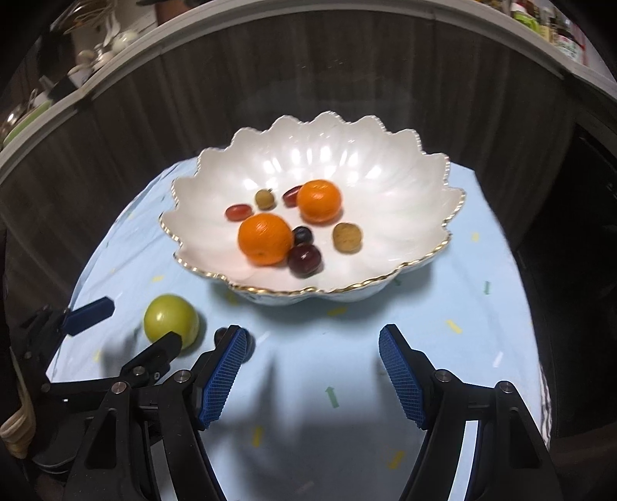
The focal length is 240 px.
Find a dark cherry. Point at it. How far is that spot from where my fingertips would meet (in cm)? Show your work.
Where the fingertips would meet: at (314, 331), depth: about 12.9 cm
Dark cherry: at (303, 258), depth: about 19.0 cm
Forward = object depth - fingertip depth = 19.0 - 12.9 = 6.1 cm
Right of the fingertips: about -0.8 cm
Down from the fingertips: about -4.2 cm
Straight-line distance = sqrt(forward^2 + right^2 + down^2) = sqrt(6.1^2 + (-0.8)^2 + (-4.2)^2) = 7.4 cm
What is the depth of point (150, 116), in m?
0.445
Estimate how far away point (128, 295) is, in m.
0.211
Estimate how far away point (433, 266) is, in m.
0.203
